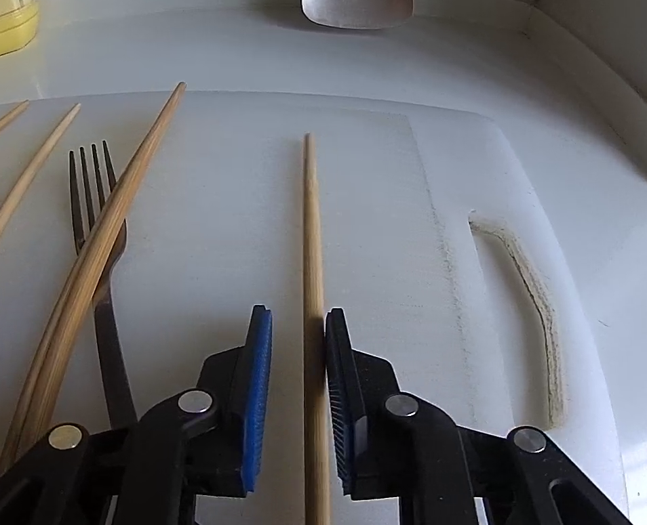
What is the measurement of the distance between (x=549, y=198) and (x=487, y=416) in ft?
0.447

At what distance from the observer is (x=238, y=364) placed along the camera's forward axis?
0.091 meters

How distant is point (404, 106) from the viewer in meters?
0.225

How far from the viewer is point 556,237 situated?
18.4 cm

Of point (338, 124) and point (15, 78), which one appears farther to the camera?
point (15, 78)

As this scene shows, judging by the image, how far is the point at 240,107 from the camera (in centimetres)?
21.0

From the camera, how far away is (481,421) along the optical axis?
119mm

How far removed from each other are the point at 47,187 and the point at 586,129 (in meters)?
0.351

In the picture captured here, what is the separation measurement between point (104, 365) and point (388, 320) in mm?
94

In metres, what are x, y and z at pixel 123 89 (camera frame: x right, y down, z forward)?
(-0.132, -0.113, 0.237)

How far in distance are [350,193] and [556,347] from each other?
10.5cm

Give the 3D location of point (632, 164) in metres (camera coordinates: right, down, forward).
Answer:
(0.232, -0.067, 0.242)

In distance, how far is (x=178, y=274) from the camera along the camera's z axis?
14.1 centimetres

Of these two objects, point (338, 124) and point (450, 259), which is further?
point (338, 124)

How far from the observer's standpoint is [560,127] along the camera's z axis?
25.4cm

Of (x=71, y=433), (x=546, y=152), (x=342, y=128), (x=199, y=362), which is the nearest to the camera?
(x=71, y=433)

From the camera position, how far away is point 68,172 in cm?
17.0

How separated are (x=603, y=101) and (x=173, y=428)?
385mm

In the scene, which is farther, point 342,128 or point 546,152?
point 546,152

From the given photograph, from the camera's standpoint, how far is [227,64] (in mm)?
263

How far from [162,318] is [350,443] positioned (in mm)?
82

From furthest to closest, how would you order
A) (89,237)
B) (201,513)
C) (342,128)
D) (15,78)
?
(15,78)
(342,128)
(89,237)
(201,513)

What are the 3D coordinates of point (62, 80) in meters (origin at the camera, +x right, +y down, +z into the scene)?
(-0.197, -0.136, 0.248)
